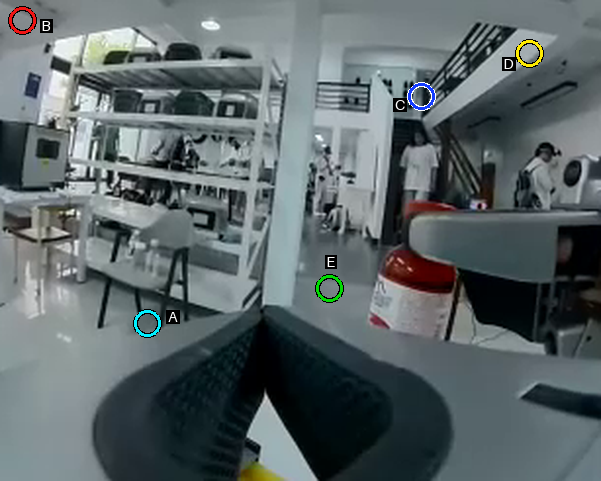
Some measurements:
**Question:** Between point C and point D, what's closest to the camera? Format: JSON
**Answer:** {"estimate": "point D"}

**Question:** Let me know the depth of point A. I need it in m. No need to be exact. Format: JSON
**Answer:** {"estimate_m": 1.9}

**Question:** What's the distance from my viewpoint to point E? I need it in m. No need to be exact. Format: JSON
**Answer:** {"estimate_m": 2.6}

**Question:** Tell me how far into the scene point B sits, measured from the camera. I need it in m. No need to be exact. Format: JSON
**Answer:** {"estimate_m": 2.3}

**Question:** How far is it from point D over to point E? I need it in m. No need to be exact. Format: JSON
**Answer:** {"estimate_m": 3.3}

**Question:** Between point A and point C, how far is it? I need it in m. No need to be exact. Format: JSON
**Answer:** {"estimate_m": 5.1}

